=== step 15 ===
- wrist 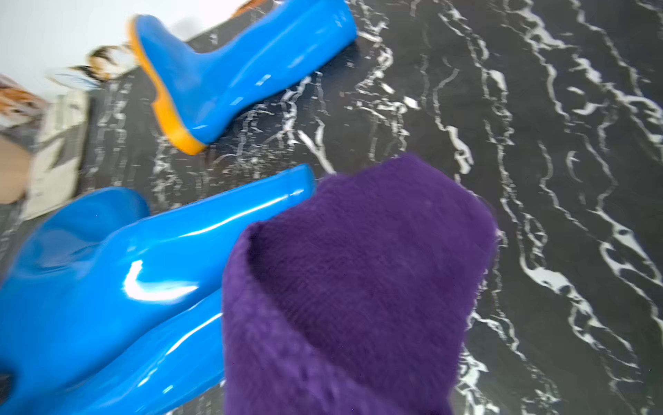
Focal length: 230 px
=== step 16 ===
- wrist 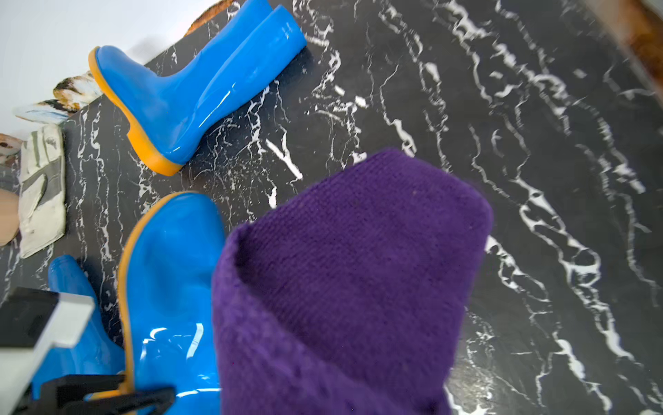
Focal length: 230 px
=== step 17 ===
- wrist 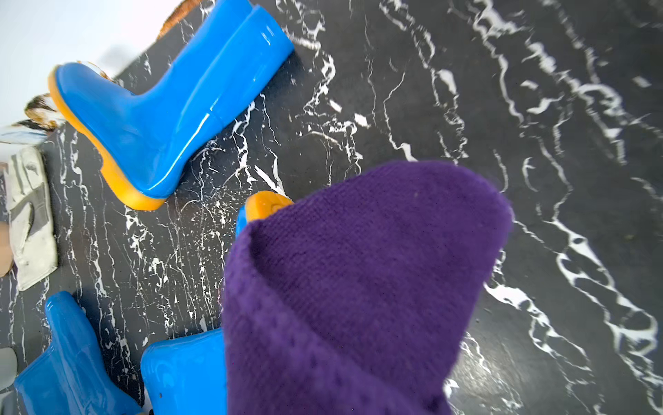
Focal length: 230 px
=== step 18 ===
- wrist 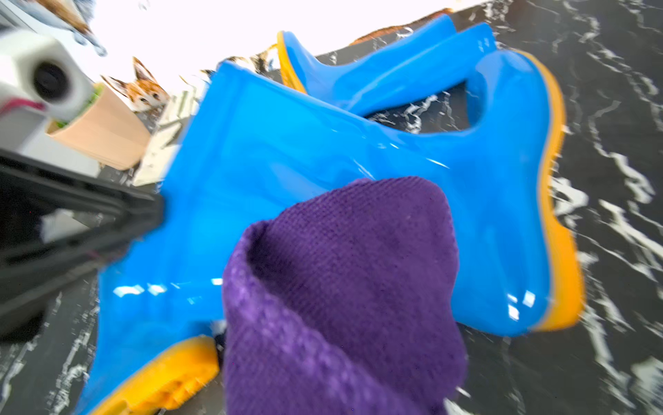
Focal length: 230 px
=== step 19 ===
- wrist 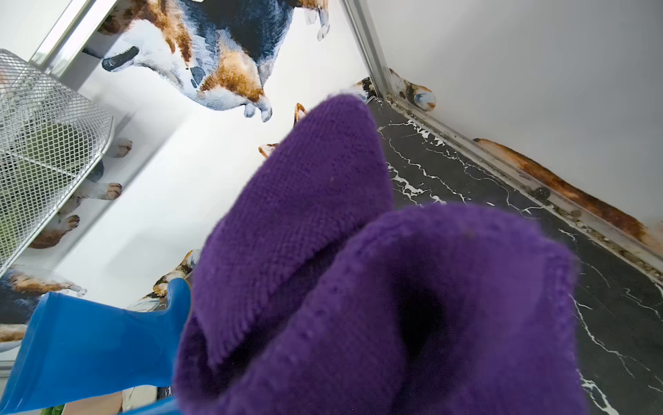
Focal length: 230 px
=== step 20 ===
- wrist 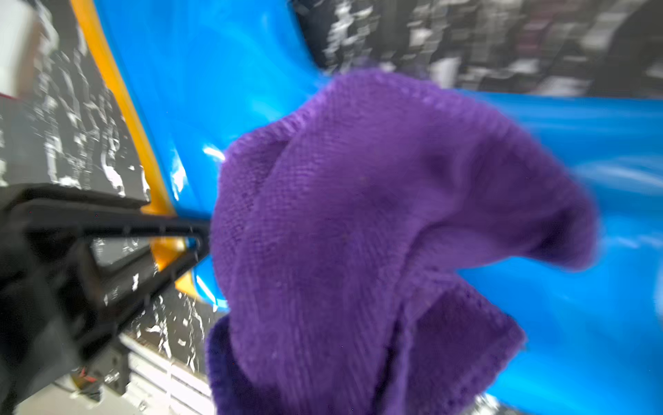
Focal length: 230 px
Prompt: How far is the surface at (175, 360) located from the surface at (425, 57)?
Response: About 0.332 m

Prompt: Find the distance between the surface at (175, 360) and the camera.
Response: About 0.246 m

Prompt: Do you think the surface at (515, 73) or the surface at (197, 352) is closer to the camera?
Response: The surface at (515, 73)

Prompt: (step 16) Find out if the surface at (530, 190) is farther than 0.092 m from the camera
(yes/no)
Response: Yes

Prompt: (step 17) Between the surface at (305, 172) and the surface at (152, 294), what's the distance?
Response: About 0.283 m

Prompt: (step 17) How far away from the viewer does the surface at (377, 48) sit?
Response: About 0.247 m

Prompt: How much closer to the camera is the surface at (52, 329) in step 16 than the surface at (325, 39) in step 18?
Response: 0.329 m

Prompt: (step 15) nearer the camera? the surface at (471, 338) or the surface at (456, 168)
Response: The surface at (471, 338)

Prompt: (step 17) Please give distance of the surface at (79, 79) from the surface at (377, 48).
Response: About 0.397 m

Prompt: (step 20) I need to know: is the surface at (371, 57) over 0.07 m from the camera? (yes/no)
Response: Yes

